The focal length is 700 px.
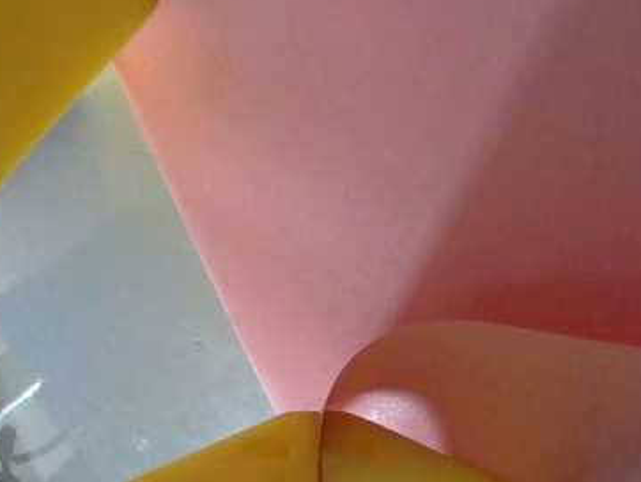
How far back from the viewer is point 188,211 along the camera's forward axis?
107 mm

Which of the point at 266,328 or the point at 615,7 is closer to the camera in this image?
the point at 615,7

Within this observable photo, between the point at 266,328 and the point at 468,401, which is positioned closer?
the point at 468,401

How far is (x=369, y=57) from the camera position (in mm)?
69

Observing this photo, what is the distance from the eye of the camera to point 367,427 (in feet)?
0.285

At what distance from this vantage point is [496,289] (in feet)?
0.253

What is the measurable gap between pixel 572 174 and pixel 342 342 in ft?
0.161

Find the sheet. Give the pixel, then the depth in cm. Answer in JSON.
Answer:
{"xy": [491, 93], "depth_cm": 6.3}

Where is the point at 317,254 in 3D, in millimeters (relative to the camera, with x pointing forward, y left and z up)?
(93, 0, -2)

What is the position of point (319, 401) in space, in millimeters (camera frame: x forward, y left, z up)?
(117, 0, -26)

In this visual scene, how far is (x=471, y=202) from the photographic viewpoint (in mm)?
72

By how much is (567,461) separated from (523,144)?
4.3 cm

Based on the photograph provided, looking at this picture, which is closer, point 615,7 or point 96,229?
point 615,7

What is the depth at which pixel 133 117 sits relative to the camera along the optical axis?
0.331 ft

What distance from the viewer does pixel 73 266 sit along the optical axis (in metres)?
0.150

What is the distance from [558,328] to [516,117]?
25 mm

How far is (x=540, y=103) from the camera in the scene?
0.198 ft
